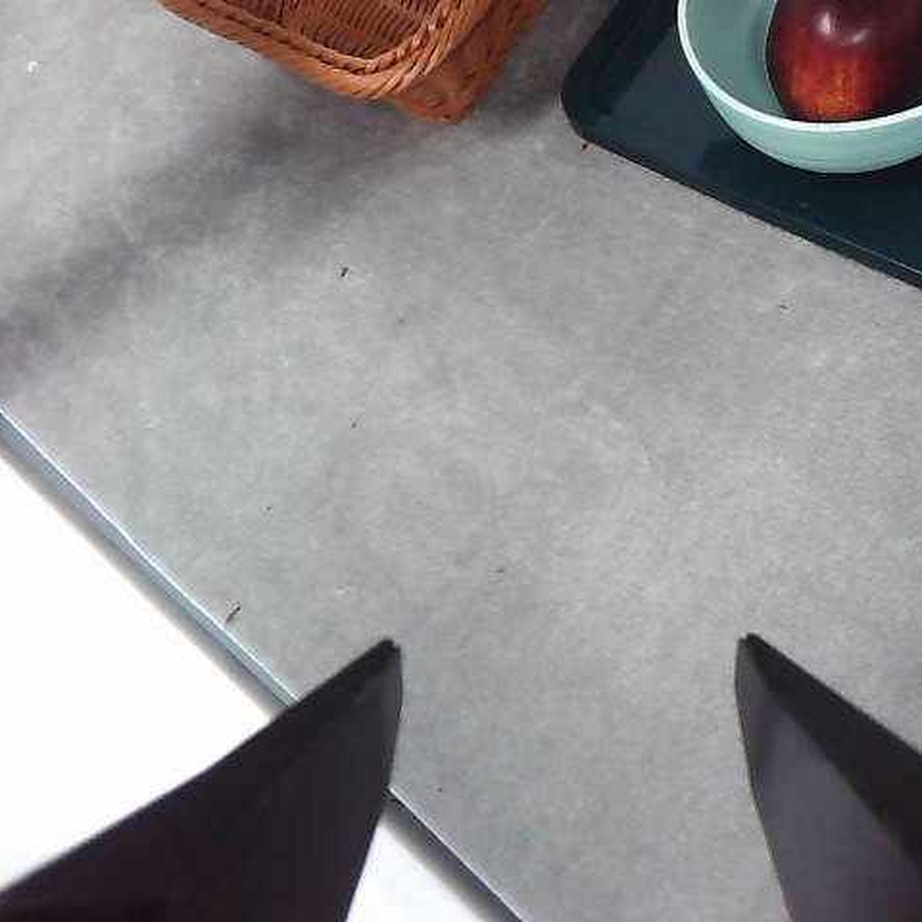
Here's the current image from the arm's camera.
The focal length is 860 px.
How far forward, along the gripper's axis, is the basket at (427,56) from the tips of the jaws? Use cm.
Approximately 26.5 cm.

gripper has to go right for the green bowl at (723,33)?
Yes.

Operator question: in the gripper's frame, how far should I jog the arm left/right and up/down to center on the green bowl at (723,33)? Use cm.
Right 5.8 cm, then up 10.2 cm.

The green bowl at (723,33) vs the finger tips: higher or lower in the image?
Higher.

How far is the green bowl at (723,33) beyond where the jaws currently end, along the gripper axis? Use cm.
Approximately 25.2 cm.

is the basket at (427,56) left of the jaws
Yes.

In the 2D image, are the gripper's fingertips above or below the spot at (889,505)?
Below.

